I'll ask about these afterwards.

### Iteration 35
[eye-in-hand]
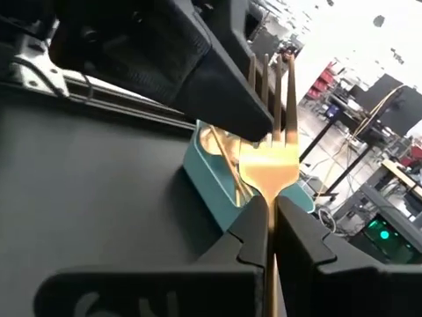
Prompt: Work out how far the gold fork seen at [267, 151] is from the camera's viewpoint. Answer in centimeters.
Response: 11.3 cm

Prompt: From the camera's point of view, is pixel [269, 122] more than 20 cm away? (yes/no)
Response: no

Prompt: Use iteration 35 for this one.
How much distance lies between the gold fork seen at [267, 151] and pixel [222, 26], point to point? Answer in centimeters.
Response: 7.4 cm


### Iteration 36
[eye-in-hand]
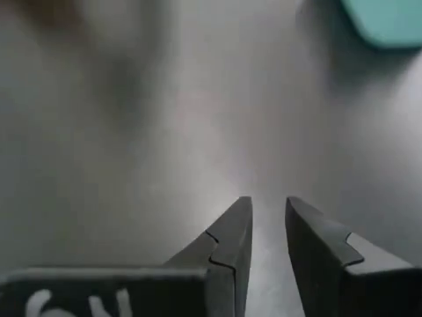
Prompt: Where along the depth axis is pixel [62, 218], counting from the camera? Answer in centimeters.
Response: 20.5 cm


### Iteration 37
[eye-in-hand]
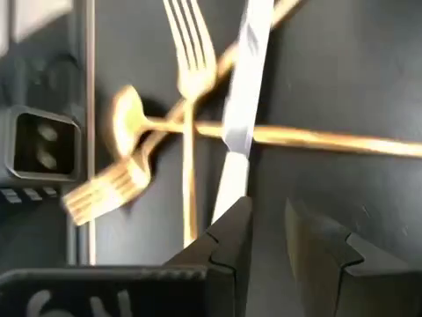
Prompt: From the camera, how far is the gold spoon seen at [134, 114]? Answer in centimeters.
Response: 17.6 cm

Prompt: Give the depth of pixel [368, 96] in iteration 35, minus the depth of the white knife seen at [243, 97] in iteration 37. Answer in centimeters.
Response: 239.2 cm

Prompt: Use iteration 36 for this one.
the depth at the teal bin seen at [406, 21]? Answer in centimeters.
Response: 28.9 cm


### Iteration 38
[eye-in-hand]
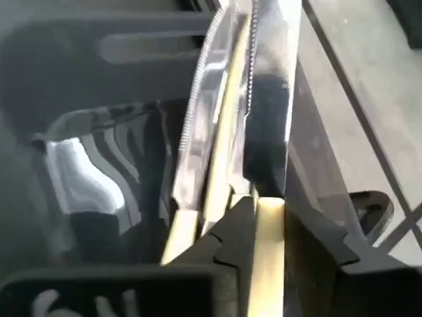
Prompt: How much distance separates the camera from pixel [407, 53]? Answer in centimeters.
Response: 208.1 cm

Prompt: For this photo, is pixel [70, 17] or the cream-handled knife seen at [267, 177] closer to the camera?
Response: the cream-handled knife seen at [267, 177]

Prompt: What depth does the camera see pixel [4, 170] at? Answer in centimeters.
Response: 17.4 cm

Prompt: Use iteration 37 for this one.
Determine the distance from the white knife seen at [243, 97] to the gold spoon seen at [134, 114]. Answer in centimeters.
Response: 7.6 cm

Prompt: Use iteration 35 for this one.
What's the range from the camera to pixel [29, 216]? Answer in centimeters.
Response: 26.7 cm

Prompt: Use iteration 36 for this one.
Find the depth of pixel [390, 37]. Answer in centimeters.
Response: 31.3 cm

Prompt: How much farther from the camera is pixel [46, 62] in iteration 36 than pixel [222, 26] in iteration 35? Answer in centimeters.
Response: 11.4 cm

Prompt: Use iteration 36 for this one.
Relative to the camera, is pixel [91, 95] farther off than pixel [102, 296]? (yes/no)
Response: yes

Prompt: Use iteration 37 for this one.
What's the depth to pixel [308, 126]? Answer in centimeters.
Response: 14.6 cm

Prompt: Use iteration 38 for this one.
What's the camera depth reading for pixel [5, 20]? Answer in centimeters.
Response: 19.4 cm

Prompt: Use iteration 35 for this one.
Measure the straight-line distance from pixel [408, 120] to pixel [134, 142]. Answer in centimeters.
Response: 255.7 cm

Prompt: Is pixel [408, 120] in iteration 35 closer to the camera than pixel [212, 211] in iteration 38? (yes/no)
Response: no

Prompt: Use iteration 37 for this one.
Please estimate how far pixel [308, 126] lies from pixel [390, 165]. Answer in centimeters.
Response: 4.4 cm

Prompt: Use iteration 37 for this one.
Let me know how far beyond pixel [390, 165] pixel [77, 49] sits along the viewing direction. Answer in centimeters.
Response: 12.4 cm

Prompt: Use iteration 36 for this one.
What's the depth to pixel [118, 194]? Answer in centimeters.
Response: 21.7 cm

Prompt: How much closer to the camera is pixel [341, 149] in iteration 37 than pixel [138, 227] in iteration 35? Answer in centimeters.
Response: 19.1 cm

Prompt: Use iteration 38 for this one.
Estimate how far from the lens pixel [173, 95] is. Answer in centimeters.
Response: 22.7 cm

